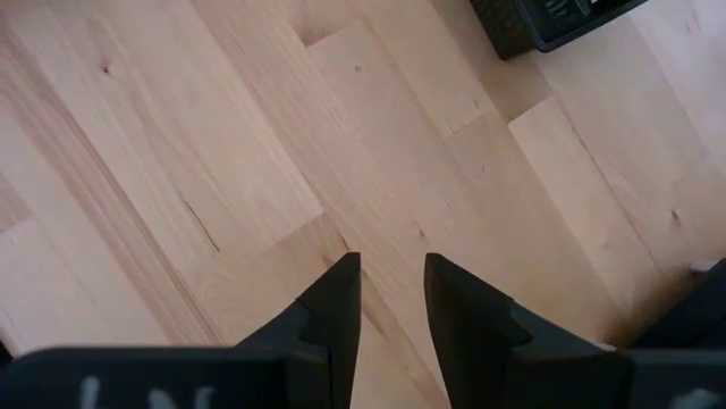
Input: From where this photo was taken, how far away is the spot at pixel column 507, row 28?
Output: Somewhere near 23.4 cm.
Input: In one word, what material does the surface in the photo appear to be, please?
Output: Wood
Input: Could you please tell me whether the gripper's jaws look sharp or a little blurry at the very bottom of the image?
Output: A little blurry
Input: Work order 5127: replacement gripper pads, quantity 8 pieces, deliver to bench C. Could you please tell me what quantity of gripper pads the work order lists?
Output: 8 pieces
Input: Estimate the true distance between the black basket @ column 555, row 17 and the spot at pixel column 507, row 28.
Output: ~7.1 cm
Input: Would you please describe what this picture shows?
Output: A dark two-fingered gripper is held over a light wooden surface, with part of a black basket at the top right and a dark object at the right edge.
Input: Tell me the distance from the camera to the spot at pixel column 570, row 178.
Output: That's 26.4 cm.
